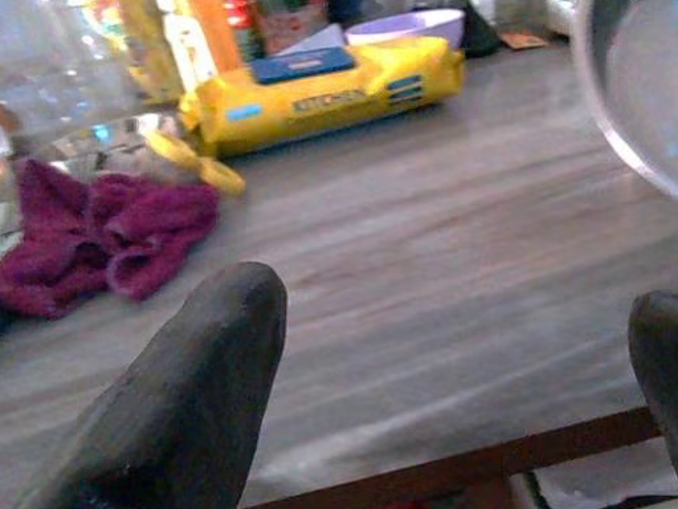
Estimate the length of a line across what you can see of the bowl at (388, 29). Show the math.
True span: about 13.4 cm
Endpoints: (348, 29), (462, 29)
Apparent span = 462 - 348 = 114 px
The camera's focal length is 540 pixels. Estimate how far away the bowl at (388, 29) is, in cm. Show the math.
Distance from the camera = focal length * true span / apparent span = 540 * 13.4 / 114 = 63.5 cm
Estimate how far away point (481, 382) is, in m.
0.204
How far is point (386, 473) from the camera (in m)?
0.191
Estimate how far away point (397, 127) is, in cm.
47.9
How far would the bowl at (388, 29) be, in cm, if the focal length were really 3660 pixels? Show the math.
Distance from the camera = focal length * true span / apparent span = 3660 * 13.4 / 114 = 430.2 cm
